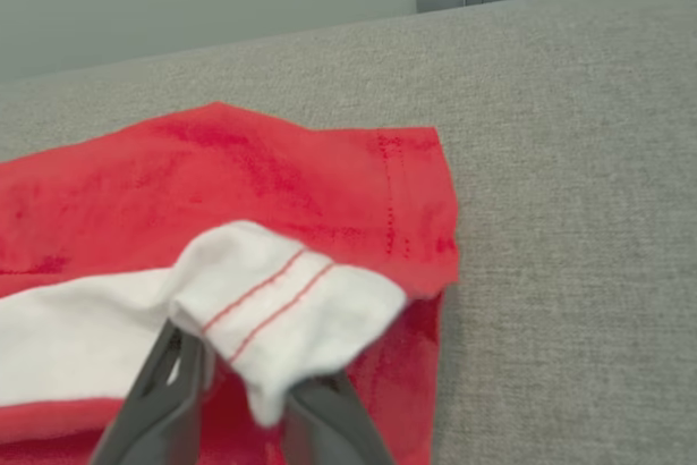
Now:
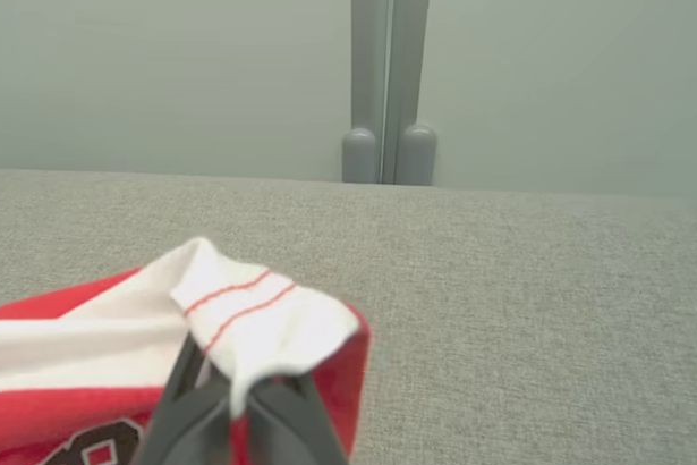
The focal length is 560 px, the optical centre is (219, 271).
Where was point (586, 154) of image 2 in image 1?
out of view
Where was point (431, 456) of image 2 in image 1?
[690, 283]
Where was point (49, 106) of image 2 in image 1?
[78, 20]
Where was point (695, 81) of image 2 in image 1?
out of view
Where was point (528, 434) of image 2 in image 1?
out of view
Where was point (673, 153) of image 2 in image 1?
out of view
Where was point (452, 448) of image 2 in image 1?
out of view
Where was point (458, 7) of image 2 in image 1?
out of view
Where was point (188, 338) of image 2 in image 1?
on the gripper
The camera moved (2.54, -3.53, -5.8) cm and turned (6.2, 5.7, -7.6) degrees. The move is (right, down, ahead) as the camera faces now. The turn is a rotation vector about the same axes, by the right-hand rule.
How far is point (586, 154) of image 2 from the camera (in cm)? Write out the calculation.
Match in image 1: out of view, so can't triangulate
Depth ≈ 60.2 cm
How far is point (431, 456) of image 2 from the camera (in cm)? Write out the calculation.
Match in image 1: (690, 283)
Lens distortion: too large to triangulate
Depth ≈ 20.9 cm
